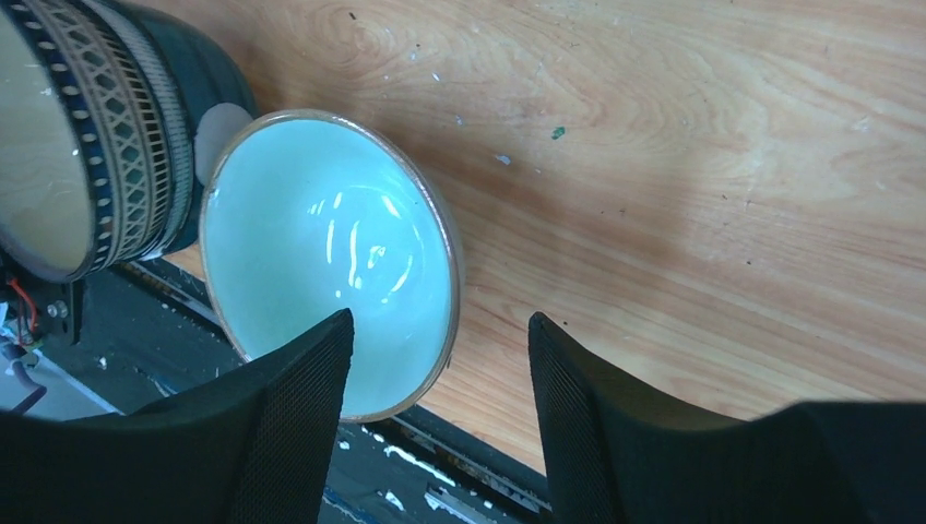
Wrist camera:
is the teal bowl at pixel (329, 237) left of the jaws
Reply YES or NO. YES
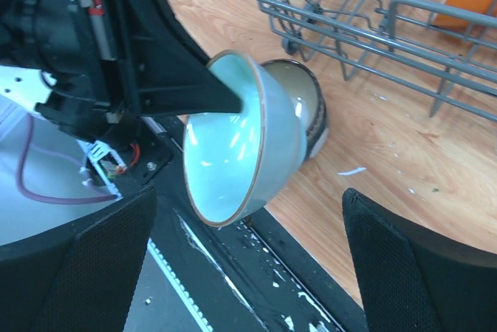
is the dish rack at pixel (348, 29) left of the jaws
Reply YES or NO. NO
